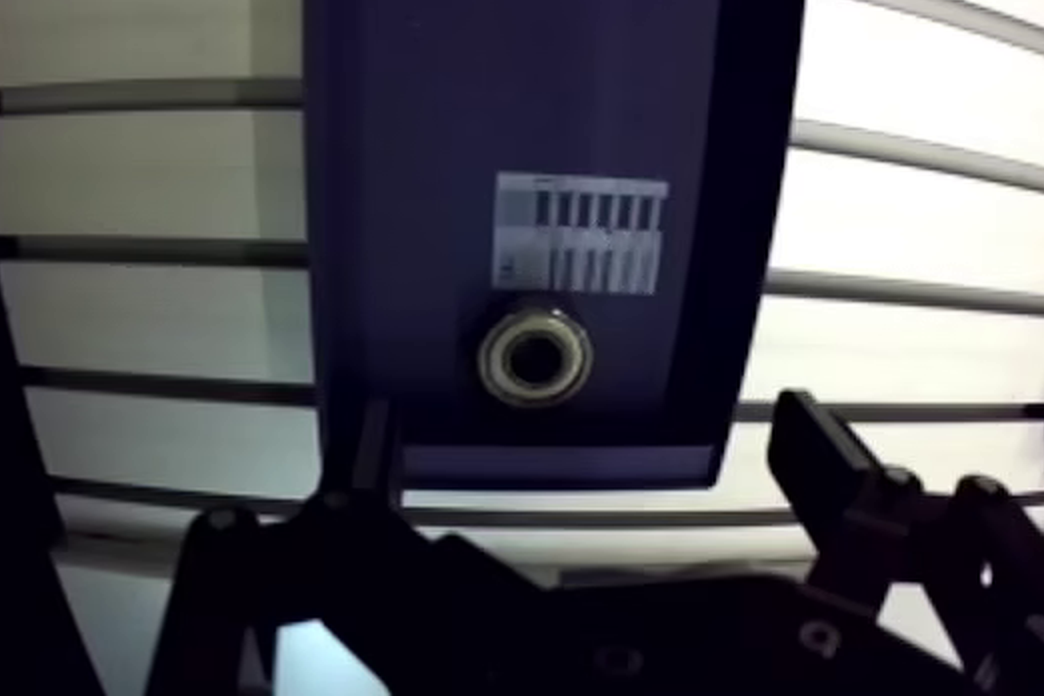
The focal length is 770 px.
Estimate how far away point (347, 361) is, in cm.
22.9
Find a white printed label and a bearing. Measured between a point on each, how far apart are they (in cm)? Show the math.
White printed label: pixel (583, 227), depth ≈ 22.0 cm
Bearing: pixel (537, 351), depth ≈ 23.2 cm
Offset in the image plane ≈ 3.8 cm
Depth offset = 23.2 - 22.0 = 1.2 cm
Straight-line distance = √(offset in the image plane² + depth offset²) = √(3.8² + 1.2²) = 4.0 cm
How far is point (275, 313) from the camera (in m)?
0.240
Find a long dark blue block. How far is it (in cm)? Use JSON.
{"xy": [533, 103], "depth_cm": 20.4}
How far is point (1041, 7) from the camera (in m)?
0.189
